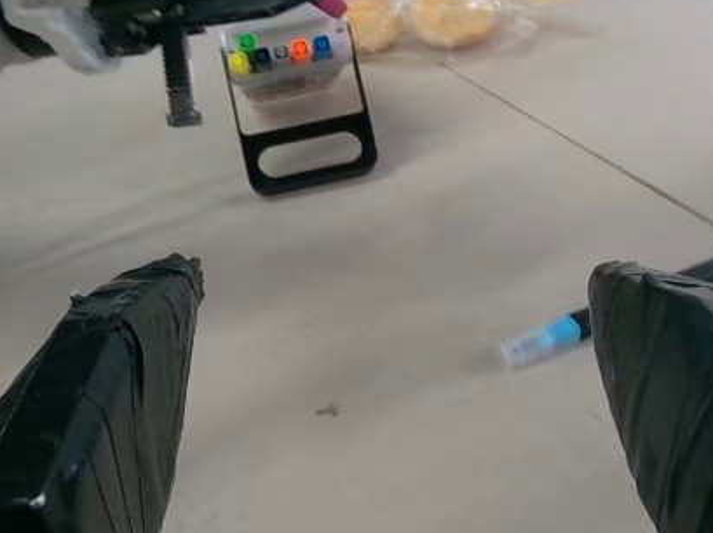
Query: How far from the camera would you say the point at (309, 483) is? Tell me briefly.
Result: Close to 238 mm.
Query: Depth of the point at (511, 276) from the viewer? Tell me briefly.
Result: Depth: 309 mm.
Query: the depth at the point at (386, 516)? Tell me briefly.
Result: Depth: 225 mm.
